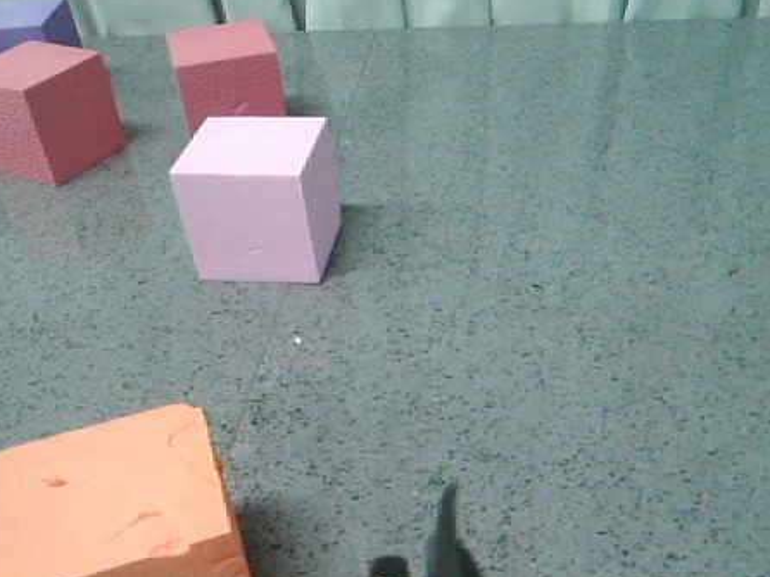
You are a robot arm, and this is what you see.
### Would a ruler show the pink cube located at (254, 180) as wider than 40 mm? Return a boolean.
true

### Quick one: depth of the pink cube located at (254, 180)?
around 389 mm

